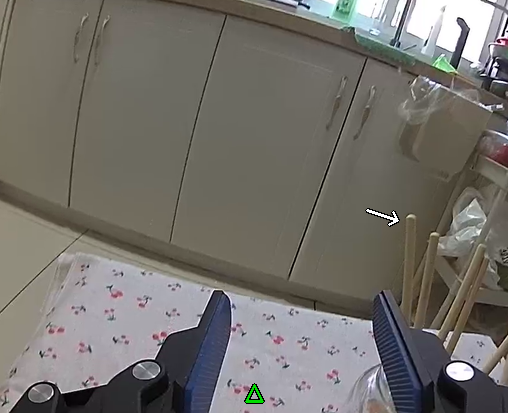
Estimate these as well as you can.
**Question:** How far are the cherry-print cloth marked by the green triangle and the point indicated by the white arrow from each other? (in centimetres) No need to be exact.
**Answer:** 81 centimeters.

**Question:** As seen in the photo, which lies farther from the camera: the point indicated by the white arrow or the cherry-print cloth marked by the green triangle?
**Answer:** The point indicated by the white arrow.

